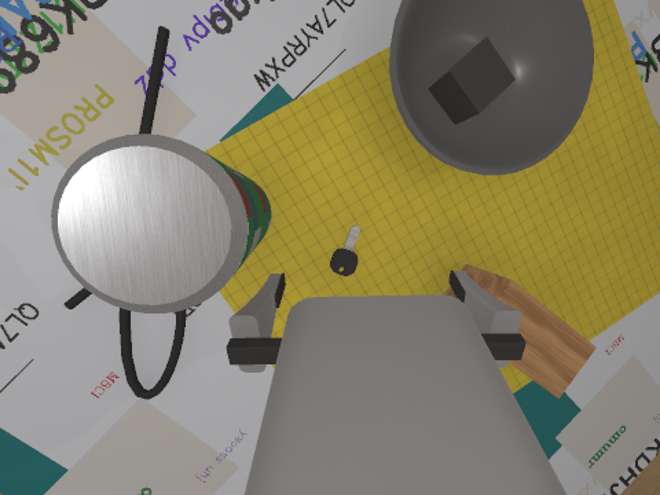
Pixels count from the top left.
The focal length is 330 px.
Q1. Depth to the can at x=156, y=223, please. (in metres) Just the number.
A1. 0.10

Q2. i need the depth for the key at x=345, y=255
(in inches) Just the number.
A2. 9

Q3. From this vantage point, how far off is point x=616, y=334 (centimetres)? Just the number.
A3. 28

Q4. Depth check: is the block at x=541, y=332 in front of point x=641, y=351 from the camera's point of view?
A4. yep

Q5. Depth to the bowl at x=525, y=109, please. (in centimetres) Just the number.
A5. 22

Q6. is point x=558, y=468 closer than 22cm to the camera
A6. nope

